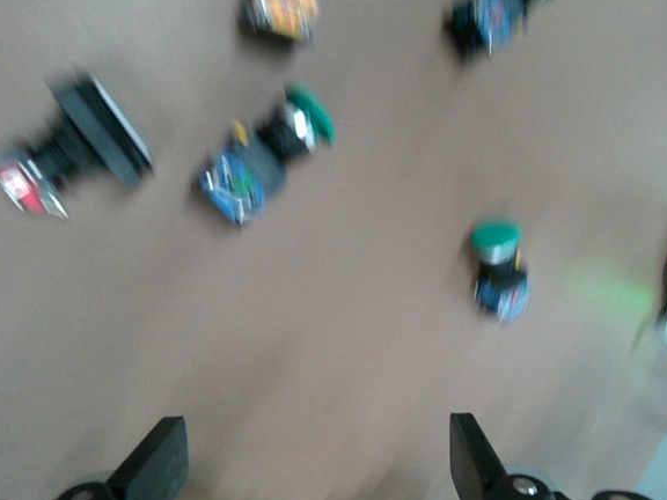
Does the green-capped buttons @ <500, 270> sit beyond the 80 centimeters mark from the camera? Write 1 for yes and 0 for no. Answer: 0
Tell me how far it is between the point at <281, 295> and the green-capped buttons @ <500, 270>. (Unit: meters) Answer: approx. 0.175 meters
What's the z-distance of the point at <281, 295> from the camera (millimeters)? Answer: approx. 295 millimeters
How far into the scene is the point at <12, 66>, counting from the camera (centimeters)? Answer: approx. 20.7 centimeters
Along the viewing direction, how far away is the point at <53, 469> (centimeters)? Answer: approx. 25.5 centimeters
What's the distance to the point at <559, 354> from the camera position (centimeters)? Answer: approx. 45.5 centimeters
